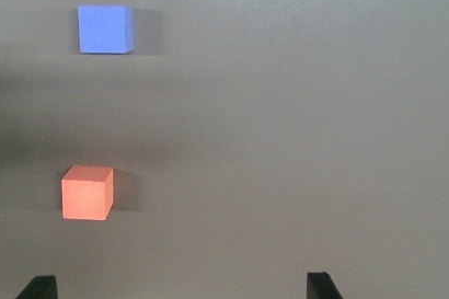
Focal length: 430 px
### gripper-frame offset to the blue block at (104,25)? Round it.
0.12 meters to the left, 0.14 meters up and 0.39 meters forward

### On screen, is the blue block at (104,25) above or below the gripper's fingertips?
above

